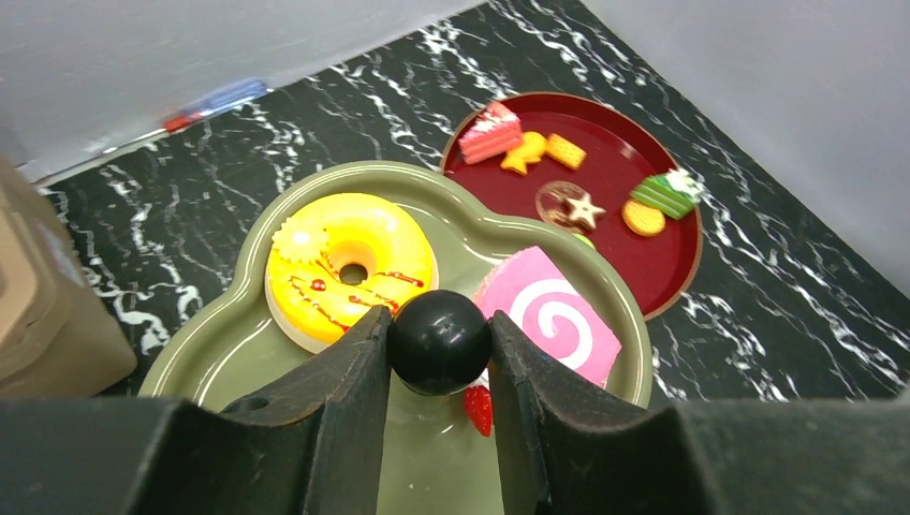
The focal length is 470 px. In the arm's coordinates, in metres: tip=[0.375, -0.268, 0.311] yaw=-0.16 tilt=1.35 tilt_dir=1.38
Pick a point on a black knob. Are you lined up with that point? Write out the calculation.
Black knob: at (440, 337)
Going straight down, the gripper lands at: (439, 317)
Error right in the image ≈ -0.004 m
Error up in the image ≈ -0.016 m
Image right, in the arm's axes = (cos(yaw), sin(yaw)) = (cos(-0.16), sin(-0.16)) = (0.987, -0.159)
Image up, in the arm's axes = (-sin(yaw), cos(yaw)) = (0.159, 0.987)
Move = error right * image right + error up * image up = -0.004 * (0.987, -0.159) + (-0.016) * (0.159, 0.987) = (-0.006, -0.015) m
Target = tip + move = (0.375, -0.268) + (-0.006, -0.015) = (0.369, -0.283) m
Length of the move = sqrt((-0.006)^2 + (-0.015)^2) = 0.016 m
Lined up (within 0.02 m)? 0.016 < 0.02, so yes
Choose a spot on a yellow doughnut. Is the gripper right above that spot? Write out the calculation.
Yellow doughnut: at (349, 230)
Going straight down, the gripper lands at: (439, 317)
Error right in the image ≈ -0.031 m
Error up in the image ≈ 0.037 m
Image right, in the arm's axes = (cos(yaw), sin(yaw)) = (cos(-0.16), sin(-0.16)) = (0.987, -0.159)
Image up, in the arm's axes = (-sin(yaw), cos(yaw)) = (0.159, 0.987)
Move = error right * image right + error up * image up = -0.031 * (0.987, -0.159) + 0.037 * (0.159, 0.987) = (-0.025, 0.041) m
Target = tip + move = (0.375, -0.268) + (-0.025, 0.041) = (0.350, -0.227) m
Length of the move = sqrt((-0.025)^2 + 0.041^2) = 0.048 m
Lined up (within 0.02 m)? 0.048 >= 0.02, so no
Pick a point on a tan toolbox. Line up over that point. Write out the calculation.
Tan toolbox: at (68, 356)
Going straight down, the gripper lands at: (439, 317)
Error right in the image ≈ -0.218 m
Error up in the image ≈ 0.028 m, ignoring height (the point only appears below the landing spot because of the viewpoint)
Image right, in the arm's axes = (cos(yaw), sin(yaw)) = (cos(-0.16), sin(-0.16)) = (0.987, -0.159)
Image up, in the arm's axes = (-sin(yaw), cos(yaw)) = (0.159, 0.987)
Move = error right * image right + error up * image up = -0.218 * (0.987, -0.159) + 0.028 * (0.159, 0.987) = (-0.211, 0.062) m
Target = tip + move = (0.375, -0.268) + (-0.211, 0.062) = (0.164, -0.206) m
Length of the move = sqrt((-0.211)^2 + 0.062^2) = 0.220 m
Lined up before moving (within 0.02 m)? 0.220 >= 0.02, so no
